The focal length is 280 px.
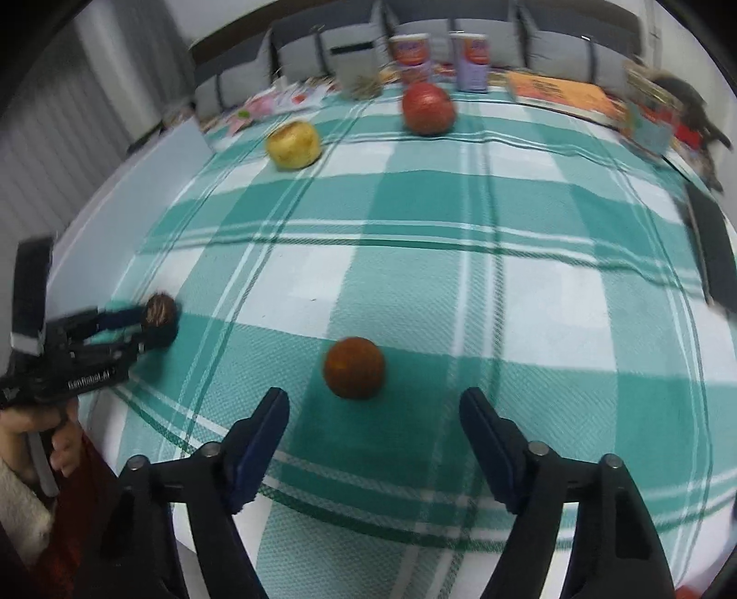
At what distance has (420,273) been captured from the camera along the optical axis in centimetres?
18.0

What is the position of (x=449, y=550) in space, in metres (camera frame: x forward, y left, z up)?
(0.096, -0.036, -0.109)

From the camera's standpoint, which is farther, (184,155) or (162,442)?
(184,155)

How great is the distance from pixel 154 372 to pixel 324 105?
20.31 inches

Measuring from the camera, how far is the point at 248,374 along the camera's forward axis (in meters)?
0.166

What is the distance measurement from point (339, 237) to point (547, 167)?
22.1 centimetres

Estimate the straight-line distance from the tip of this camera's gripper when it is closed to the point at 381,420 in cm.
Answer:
1.8

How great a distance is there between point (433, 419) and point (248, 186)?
1.070ft

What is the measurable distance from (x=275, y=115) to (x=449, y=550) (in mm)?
666

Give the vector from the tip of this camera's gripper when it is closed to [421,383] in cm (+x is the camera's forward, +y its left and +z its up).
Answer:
(1.4, -2.4, 0.2)

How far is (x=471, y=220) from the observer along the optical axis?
7.68 inches

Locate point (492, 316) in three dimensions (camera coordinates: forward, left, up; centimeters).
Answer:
(15.4, -6.9, 0.0)

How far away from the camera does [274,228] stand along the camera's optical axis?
0.237 meters

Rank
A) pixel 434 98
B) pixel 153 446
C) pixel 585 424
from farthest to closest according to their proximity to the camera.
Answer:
1. pixel 434 98
2. pixel 153 446
3. pixel 585 424

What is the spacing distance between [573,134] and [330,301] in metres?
0.385

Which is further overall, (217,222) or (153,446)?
(217,222)

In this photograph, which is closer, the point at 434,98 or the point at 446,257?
the point at 446,257

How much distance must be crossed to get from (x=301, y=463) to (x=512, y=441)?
0.107 meters

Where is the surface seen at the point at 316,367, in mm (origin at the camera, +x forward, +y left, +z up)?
(160, 32, -29)

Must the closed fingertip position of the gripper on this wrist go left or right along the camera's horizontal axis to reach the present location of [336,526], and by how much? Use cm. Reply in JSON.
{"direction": "left", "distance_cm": 1.9}

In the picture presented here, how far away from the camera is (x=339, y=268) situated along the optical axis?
0.195 m

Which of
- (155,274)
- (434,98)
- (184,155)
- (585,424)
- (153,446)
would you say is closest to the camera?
(585,424)

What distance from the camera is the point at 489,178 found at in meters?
0.219

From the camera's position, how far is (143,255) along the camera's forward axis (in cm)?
29.5

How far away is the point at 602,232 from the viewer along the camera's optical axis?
0.542 feet

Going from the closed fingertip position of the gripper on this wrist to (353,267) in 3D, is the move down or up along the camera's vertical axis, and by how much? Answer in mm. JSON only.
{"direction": "up", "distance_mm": 70}

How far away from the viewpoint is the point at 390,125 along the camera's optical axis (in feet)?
1.027
